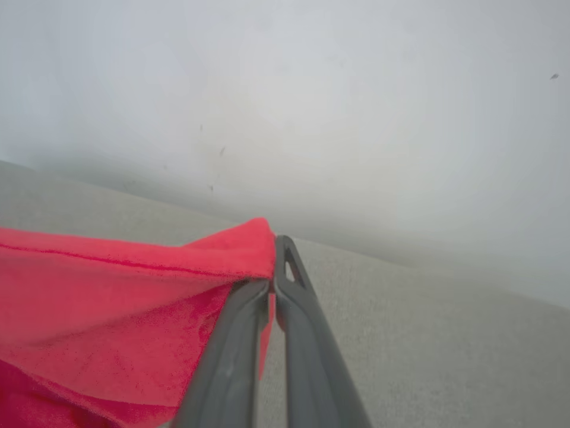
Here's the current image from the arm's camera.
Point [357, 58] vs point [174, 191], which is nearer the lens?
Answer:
Point [357, 58].
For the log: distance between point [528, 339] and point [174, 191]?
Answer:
About 57.1 centimeters.
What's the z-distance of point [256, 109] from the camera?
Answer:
About 39.9 centimeters.
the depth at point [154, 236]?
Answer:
About 32.1 centimeters.
